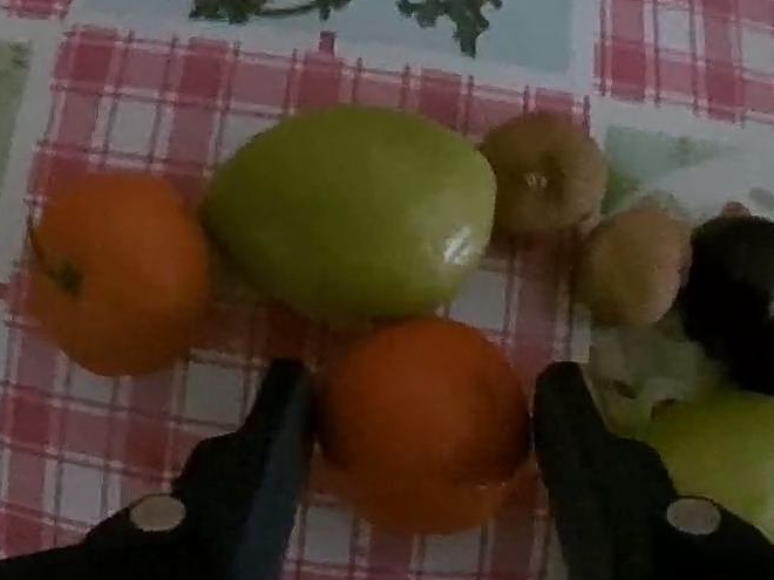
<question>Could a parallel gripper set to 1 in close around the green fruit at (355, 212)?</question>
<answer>No</answer>
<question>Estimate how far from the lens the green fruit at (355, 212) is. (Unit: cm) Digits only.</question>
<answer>11.7</answer>
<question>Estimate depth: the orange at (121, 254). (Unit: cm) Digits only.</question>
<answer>11.1</answer>
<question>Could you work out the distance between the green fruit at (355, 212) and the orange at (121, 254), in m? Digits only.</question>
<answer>0.040</answer>
